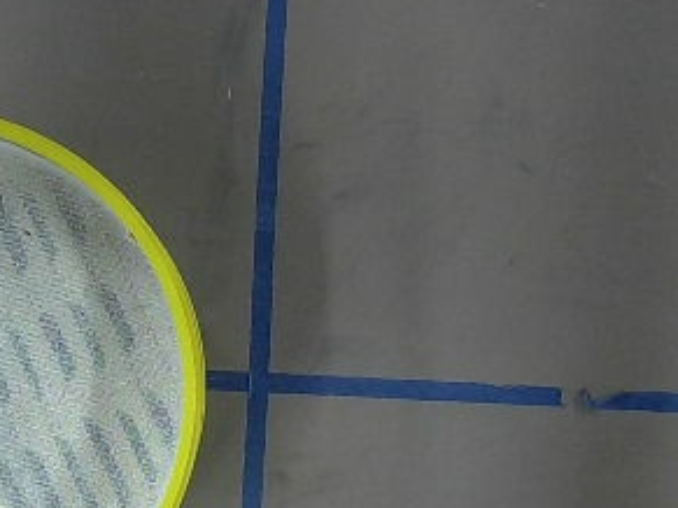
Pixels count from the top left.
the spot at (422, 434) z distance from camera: 54 cm
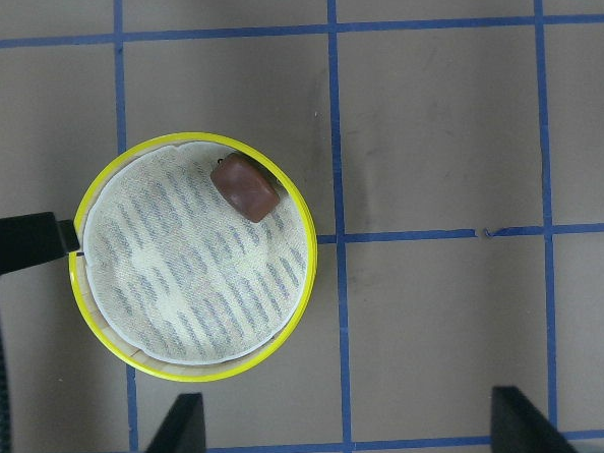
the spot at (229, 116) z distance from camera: 53 cm
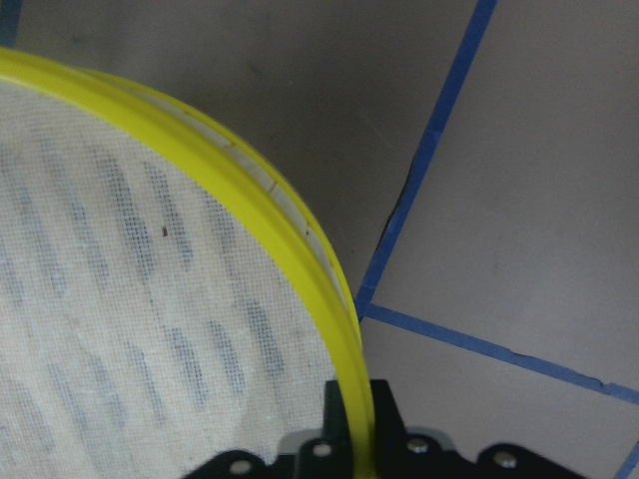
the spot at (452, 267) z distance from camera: 29 cm
